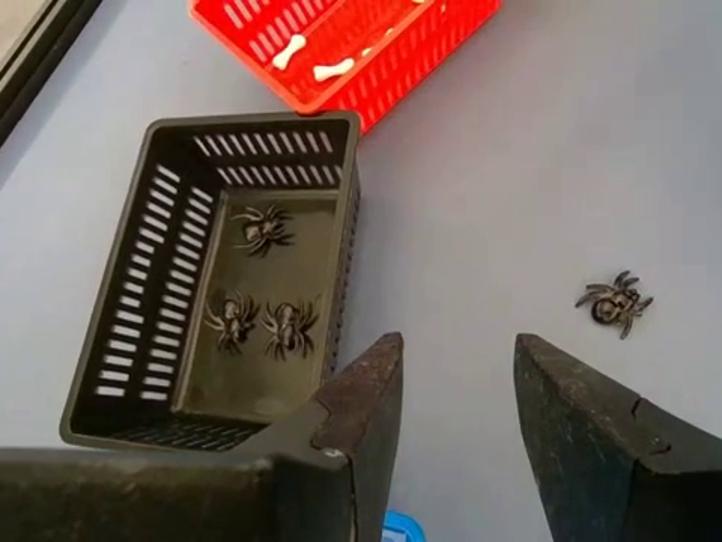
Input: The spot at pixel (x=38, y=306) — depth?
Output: 0.310 metres
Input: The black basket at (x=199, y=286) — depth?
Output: 0.274 metres
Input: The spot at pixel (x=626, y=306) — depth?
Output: 0.211 metres
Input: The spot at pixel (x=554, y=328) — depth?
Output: 0.219 metres
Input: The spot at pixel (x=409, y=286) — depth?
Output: 0.245 metres
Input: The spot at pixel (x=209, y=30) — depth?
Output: 0.260 metres
